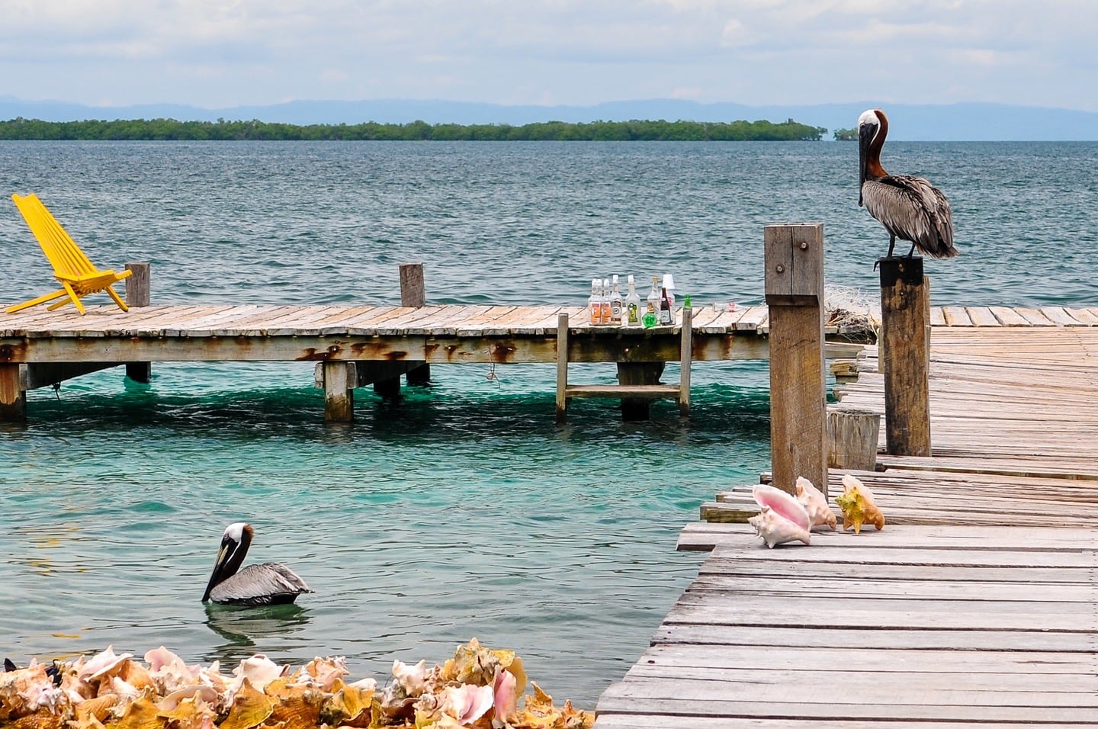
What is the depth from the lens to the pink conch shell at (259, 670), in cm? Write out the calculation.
Edge pixels: (242, 660), (276, 679)
Actual size across the line of sight ≈ 12.3 cm
Size in the image = sqrt((276 - 242)^2 + (679 - 660)^2) = 39 px
Focal length ≈ 2740 px
Depth = focal length * actual size / size in the image = 2740 * 12.3 / 39 = 864.2 cm
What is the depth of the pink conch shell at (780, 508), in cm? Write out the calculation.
Edge pixels: (752, 489), (809, 519)
Actual size across the line of sight ≈ 26.1 cm
Size in the image = sqrt((809 - 752)^2 + (519 - 489)^2) = 64 px
Depth = focal length * actual size / size in the image = 2740 * 26.1 / 64 = 1117.4 cm
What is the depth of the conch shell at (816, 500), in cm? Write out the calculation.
Edge pixels: (807, 479), (832, 530)
Actual size across the line of sight ≈ 23.4 cm
Size in the image = sqrt((832 - 807)^2 + (530 - 479)^2) = 57 px
Depth = focal length * actual size / size in the image = 2740 * 23.4 / 57 = 1124.8 cm
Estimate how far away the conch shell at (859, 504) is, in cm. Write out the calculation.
Edge pixels: (843, 476), (859, 532)
Actual size across the line of sight ≈ 24.1 cm
Size in the image = sqrt((859 - 843)^2 + (532 - 476)^2) = 58 px
Depth = focal length * actual size / size in the image = 2740 * 24.1 / 58 = 1138.5 cm
